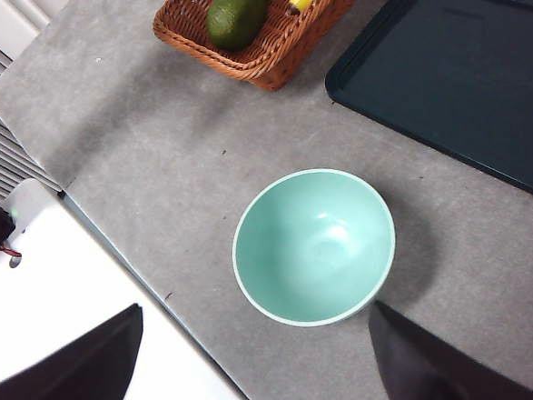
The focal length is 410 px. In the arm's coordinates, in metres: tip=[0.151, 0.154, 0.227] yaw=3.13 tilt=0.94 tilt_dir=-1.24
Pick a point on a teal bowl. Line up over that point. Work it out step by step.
Teal bowl: pixel (314, 245)
Spot straight below the gripper: (378, 389)
Gap right in the image ≈ -0.035 m
Gap up in the image ≈ 0.113 m
Image right, in the arm's axes = (cos(yaw), sin(yaw)) = (cos(3.13), sin(3.13)) = (-1.000, 0.012)
Image up, in the arm's axes = (-sin(yaw), cos(yaw)) = (-0.012, -1.000)
Move = gap right * image right + gap up * image up = -0.035 * (-1.000, 0.012) + 0.113 * (-0.012, -1.000) = (0.034, -0.113) m
New position = tip + move = (0.151, 0.154) + (0.034, -0.113) = (0.185, 0.041) m
Length of the move = sqrt(0.034^2 + (-0.113)^2) = 0.118 m
Lined up to begin with (within 0.02 m)? 0.118 >= 0.02, so no
